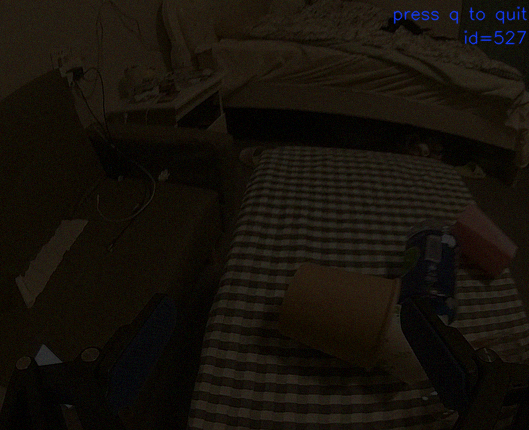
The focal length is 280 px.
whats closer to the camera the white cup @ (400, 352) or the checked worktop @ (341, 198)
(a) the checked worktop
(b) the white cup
(b)
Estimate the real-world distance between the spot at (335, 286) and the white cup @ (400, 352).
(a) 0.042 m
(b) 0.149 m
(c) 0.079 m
(c)
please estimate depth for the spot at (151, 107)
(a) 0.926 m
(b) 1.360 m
(a)
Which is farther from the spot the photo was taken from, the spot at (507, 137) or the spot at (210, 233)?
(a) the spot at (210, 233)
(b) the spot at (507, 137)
(b)
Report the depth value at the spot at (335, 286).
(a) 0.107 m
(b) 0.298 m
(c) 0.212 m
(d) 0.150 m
(c)
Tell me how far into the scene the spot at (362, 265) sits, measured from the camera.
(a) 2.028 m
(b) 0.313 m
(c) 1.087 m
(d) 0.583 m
(b)
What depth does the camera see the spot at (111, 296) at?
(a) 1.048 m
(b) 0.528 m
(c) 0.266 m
(b)
